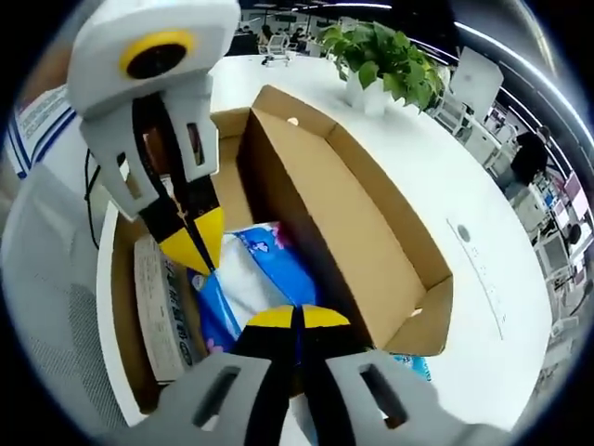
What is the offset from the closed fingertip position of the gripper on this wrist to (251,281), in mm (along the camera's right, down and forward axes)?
(-46, -9, 13)

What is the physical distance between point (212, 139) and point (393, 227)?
0.751ft

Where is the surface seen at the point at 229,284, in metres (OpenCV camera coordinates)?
(-0.051, 0.049, 0.135)

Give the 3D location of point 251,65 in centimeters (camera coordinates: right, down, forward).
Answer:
(-24.2, -81.5, 77.7)

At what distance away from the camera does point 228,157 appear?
27.5 cm

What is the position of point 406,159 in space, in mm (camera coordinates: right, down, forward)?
(250, -138, 383)

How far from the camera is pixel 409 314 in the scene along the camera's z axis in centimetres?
13.5

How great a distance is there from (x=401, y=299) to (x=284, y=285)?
10.2 centimetres

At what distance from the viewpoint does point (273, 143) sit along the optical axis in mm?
182

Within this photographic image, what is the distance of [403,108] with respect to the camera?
668 mm

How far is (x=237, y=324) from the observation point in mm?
120

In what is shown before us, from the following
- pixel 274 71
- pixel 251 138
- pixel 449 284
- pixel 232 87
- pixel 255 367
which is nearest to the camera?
pixel 255 367

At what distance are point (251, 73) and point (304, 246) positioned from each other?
83.7 centimetres

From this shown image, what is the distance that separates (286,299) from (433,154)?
0.564 m

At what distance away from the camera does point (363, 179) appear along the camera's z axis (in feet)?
0.894

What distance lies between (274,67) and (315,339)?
1086 millimetres

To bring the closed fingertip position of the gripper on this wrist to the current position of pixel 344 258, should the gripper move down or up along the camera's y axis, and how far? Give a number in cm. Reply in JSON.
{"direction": "up", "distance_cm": 2.9}

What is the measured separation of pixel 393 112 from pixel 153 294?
801 millimetres

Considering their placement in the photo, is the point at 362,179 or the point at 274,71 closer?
the point at 362,179

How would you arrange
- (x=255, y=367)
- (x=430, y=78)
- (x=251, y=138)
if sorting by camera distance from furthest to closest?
(x=430, y=78) > (x=251, y=138) > (x=255, y=367)

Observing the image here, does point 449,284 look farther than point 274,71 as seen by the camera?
No

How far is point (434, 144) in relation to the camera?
49.5cm

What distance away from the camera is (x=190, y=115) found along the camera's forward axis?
89 mm

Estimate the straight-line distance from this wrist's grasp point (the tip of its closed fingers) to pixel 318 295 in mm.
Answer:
7

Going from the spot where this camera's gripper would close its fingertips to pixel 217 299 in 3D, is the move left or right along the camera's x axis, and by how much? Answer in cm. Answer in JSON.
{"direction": "left", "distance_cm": 6.9}

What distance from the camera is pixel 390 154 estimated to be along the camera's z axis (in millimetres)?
378

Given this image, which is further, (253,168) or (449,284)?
(253,168)
